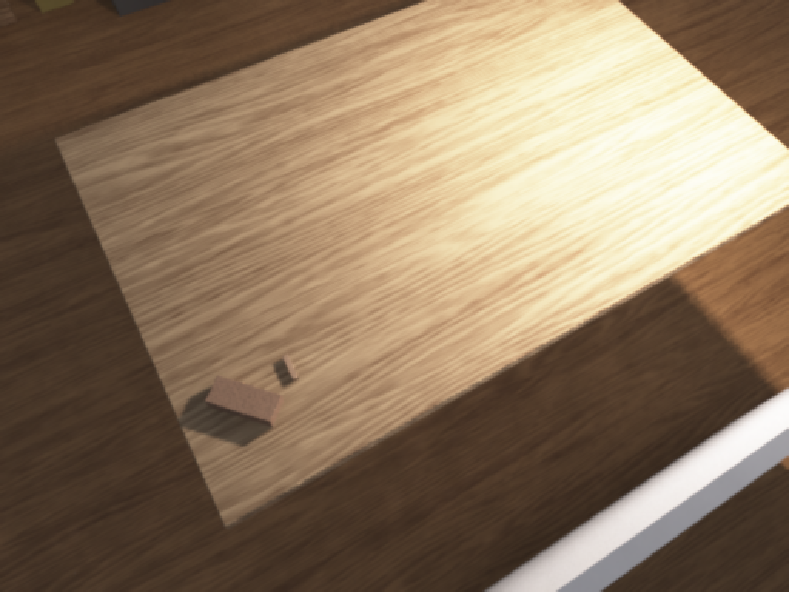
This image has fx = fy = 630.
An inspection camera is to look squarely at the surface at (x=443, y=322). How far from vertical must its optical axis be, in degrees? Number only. 0
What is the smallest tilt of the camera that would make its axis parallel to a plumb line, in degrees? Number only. 29
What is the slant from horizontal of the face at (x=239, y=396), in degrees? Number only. 0
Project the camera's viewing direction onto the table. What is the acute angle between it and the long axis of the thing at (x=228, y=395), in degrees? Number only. 75
